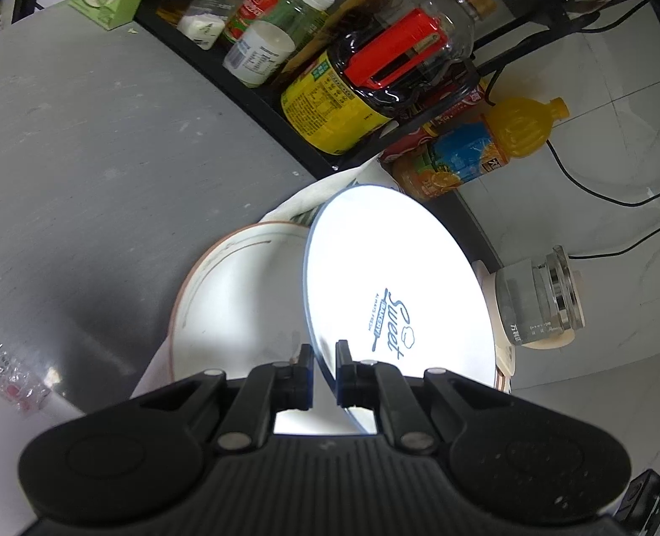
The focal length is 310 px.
What is the depth value of the spot at <246, 500>? [mm] Leave out the unit.
Answer: 41
Check which of the spot at <79, 285> and the spot at <503, 136> is farther from the camera.
Answer: spot at <503, 136>
Is the spot at <481, 362> nearer than 100 millimetres to the camera or not?
Answer: no
